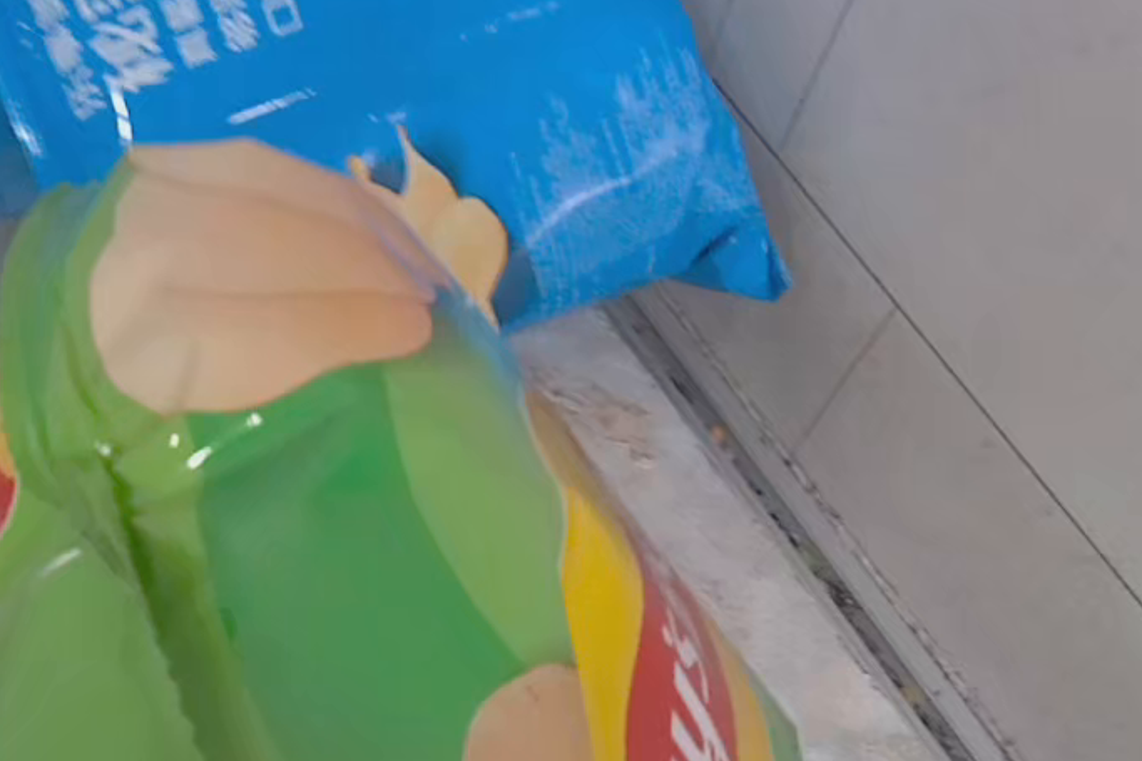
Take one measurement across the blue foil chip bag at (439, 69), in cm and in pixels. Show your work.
Real size: about 17.9 cm
Edge pixels: (35, 172), (683, 7)
Size in the image = sqrt((683 - 35)^2 + (172 - 7)^2) = 669 px
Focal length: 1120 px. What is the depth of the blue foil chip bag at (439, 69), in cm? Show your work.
Depth = focal length * real size / size in the image = 1120 * 17.9 / 669 = 30.0 cm
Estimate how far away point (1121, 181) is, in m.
0.262
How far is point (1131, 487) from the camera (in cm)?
30.0
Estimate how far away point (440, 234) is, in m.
0.301
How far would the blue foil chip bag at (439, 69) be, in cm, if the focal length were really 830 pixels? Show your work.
Depth = focal length * real size / size in the image = 830 * 17.9 / 669 = 22.2 cm
